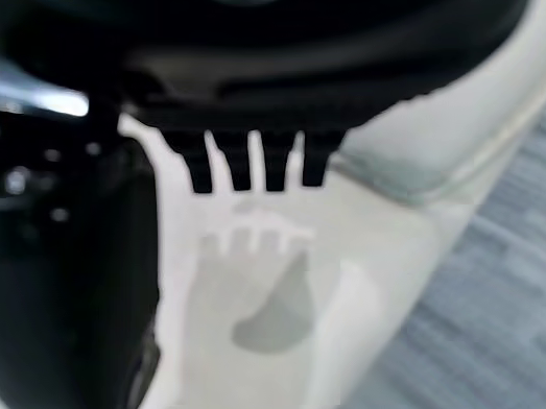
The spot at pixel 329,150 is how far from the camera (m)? 0.122 m
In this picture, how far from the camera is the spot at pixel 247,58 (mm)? 55 mm
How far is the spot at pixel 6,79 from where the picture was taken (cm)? 6.2 cm
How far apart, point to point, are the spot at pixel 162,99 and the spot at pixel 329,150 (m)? 0.072 m
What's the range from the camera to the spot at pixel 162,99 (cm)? 6.5 cm
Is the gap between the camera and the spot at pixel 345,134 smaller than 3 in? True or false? False
